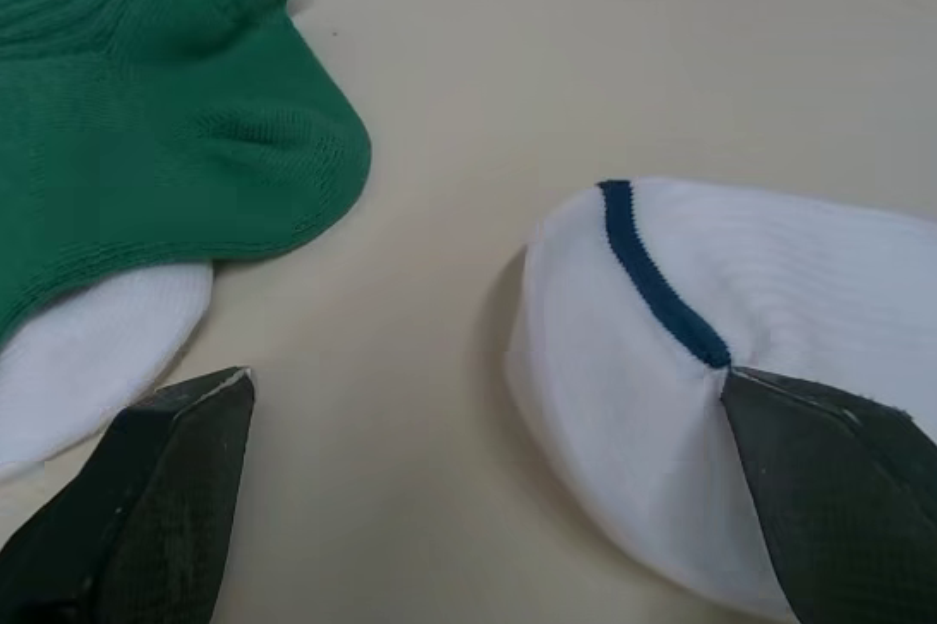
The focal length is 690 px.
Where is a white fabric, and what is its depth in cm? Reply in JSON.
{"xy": [83, 357], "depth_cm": 10.0}
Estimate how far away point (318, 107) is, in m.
0.13
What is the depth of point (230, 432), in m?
0.09
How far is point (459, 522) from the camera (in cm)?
9.7
